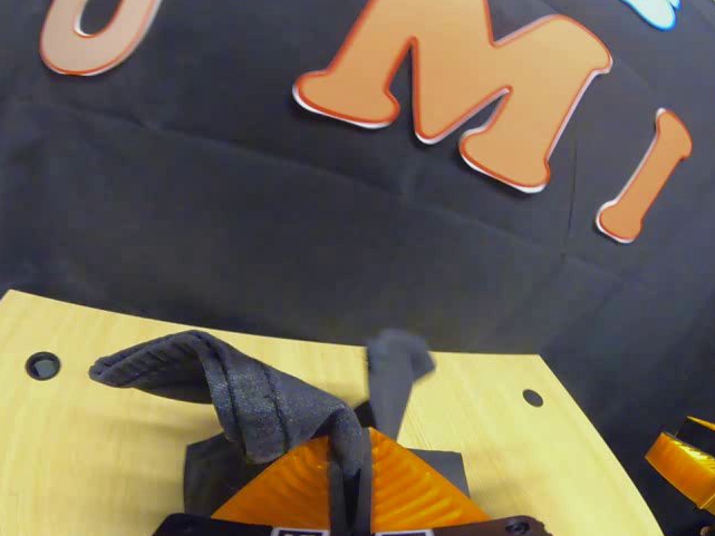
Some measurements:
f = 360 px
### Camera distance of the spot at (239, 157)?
39.1 cm, roughly.

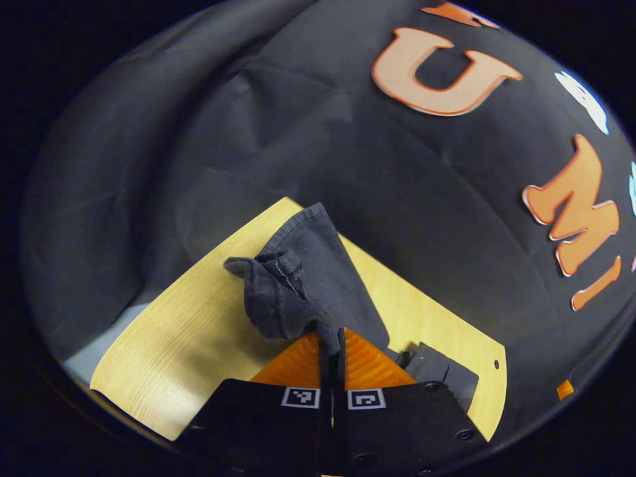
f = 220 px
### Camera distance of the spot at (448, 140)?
33.9 cm, roughly.

